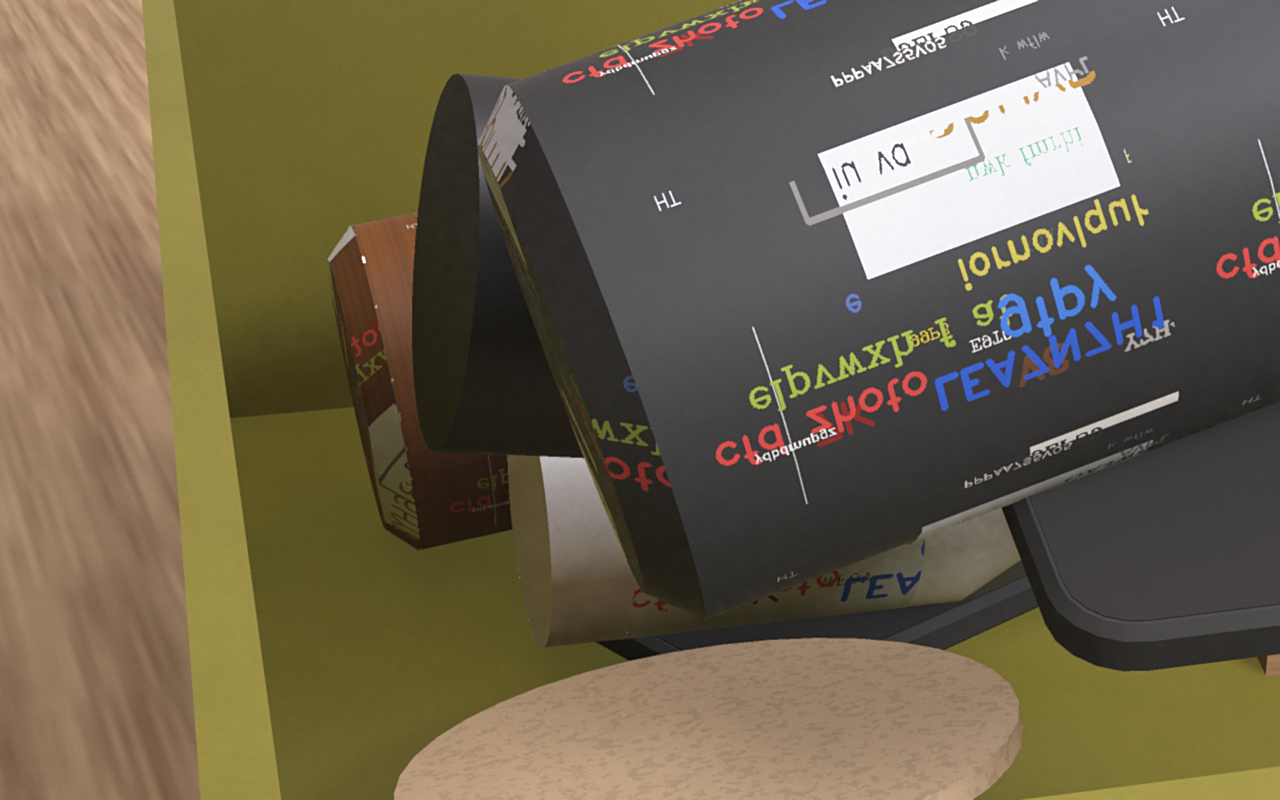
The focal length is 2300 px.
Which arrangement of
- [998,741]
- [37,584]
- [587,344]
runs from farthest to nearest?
1. [37,584]
2. [998,741]
3. [587,344]

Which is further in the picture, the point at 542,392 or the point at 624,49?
the point at 542,392

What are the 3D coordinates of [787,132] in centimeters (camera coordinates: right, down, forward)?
(1.7, -3.1, 27.1)

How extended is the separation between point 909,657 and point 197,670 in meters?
0.21

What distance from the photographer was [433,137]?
38.1 centimetres

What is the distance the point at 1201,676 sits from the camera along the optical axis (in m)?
0.44

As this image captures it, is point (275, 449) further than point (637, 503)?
Yes

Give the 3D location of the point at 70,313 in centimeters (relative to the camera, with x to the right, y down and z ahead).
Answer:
(-16.1, -2.4, 64.9)

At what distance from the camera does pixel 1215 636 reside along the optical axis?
11.06 inches

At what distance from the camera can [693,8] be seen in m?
0.55

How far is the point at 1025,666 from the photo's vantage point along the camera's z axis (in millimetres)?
443

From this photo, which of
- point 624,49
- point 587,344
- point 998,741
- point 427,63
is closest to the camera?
point 587,344

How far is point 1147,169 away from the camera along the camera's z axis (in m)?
0.27

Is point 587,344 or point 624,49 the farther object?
point 624,49

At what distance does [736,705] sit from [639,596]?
4.4cm

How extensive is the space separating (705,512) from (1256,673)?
203 millimetres

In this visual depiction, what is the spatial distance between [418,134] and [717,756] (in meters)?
0.24

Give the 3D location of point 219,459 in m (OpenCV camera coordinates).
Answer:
(-0.044, 0.006, 0.243)

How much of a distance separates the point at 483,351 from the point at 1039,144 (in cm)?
10.3

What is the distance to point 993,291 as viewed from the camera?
26.9 centimetres

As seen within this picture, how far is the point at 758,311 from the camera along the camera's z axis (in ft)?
0.87

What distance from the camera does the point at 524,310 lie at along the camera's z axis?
340mm
